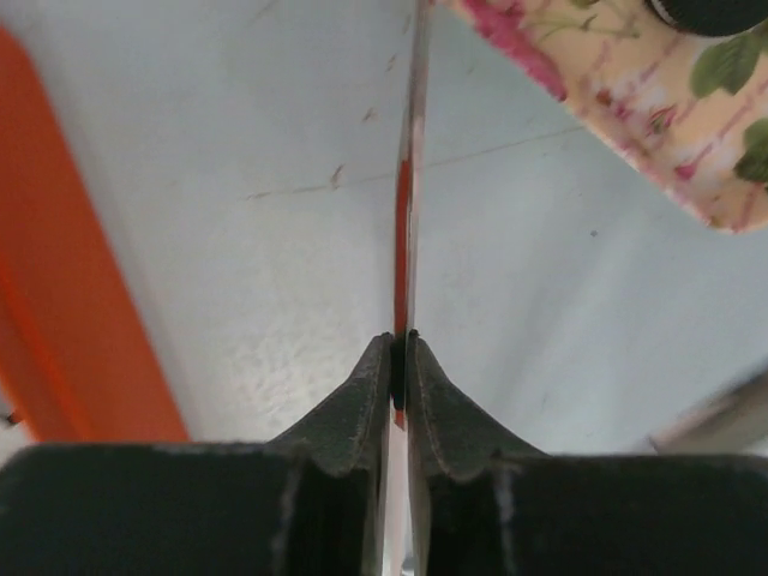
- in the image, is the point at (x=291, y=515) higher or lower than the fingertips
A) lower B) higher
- A)
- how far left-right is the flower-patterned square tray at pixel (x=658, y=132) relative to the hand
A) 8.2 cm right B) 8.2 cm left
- A)
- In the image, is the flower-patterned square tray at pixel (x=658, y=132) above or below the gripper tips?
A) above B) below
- A)
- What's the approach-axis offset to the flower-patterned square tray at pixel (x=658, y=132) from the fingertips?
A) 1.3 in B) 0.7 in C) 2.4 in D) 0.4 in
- C)
